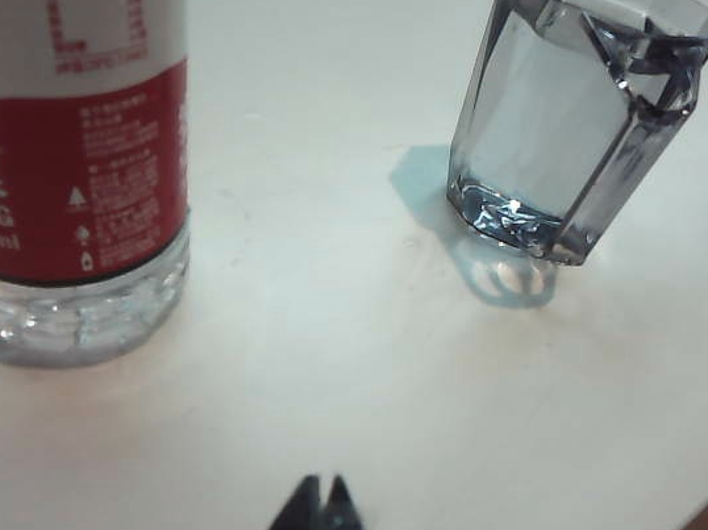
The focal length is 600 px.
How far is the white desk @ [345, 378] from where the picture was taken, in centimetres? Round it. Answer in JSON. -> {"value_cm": 20}
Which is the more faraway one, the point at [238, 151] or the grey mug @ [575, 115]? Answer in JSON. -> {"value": "point at [238, 151]"}
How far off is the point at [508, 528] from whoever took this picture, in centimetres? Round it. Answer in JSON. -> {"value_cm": 17}
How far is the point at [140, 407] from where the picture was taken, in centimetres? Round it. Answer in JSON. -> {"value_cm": 18}
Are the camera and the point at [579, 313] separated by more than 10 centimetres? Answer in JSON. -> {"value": true}
